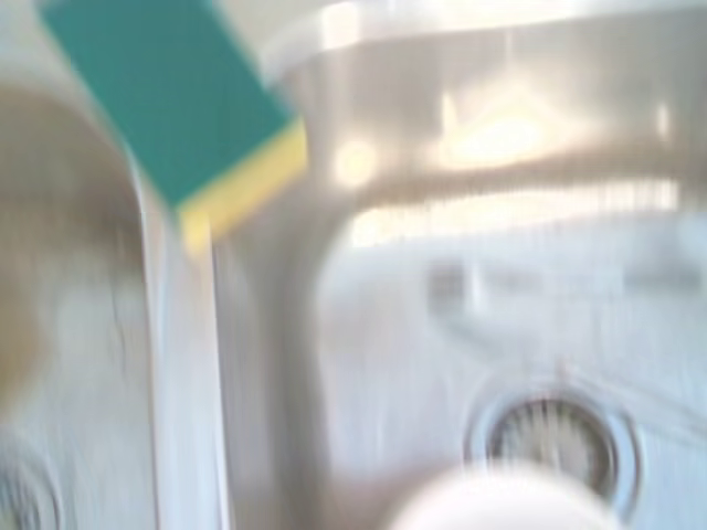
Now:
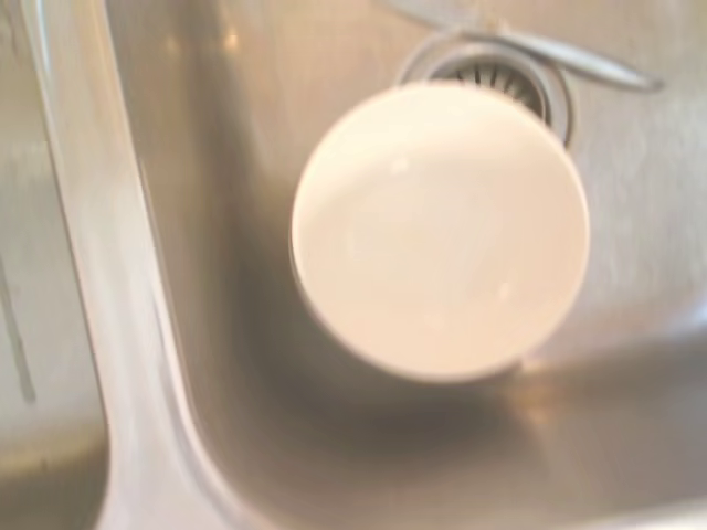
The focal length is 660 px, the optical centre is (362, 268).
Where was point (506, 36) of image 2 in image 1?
[574, 377]
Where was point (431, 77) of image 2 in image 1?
[501, 410]
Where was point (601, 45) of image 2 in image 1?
[668, 391]
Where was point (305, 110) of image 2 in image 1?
[379, 434]
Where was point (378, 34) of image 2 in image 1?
[451, 366]
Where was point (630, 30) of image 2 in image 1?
[696, 378]
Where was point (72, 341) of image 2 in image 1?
out of view
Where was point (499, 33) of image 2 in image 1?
[567, 373]
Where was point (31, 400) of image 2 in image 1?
out of view
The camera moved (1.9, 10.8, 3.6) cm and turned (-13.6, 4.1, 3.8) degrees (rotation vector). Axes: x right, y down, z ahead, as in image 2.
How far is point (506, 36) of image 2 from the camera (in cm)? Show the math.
In image 1: (574, 377)
Lens distortion: small
Without the rotation = (574, 377) rotated by (13.6, -4.1, -3.8) degrees = (523, 206)
Parallax in y = 206 - 36 = 170 px
Pixels from centre = 206 - 268 = -62 px
Depth = (focal length * move down - pixels from centre * move ahead) / parallax = (660 * 10.8 - (-62) * 3.6) / 170 = (7128 - (-223.2)) / 170 = 7351.2 / 170 = 43.2 cm
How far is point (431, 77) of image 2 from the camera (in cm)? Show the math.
In image 1: (501, 410)
Lens distortion: small
Without the rotation = (501, 410) rotated by (13.6, -4.1, -3.8) degrees = (453, 243)
Parallax in y = 243 - 77 = 166 px
Pixels from centre = 243 - 268 = -25 px
Depth = (focal length * move down - pixels from centre * move ahead) / parallax = (660 * 10.8 - (-25) * 3.6) / 166 = (7128 - (-90)) / 166 = 7218 / 166 = 43.5 cm
